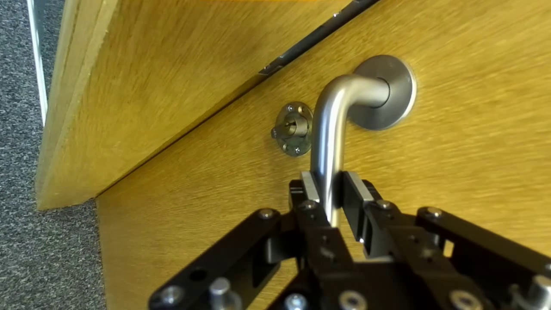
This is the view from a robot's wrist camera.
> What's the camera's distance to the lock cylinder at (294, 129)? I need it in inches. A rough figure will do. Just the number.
10
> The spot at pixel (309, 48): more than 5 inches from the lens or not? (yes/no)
yes
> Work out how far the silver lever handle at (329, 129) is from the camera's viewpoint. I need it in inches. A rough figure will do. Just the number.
6
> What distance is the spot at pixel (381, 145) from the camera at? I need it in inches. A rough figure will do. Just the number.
8
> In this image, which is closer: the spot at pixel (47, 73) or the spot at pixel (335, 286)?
spot at pixel (335, 286)
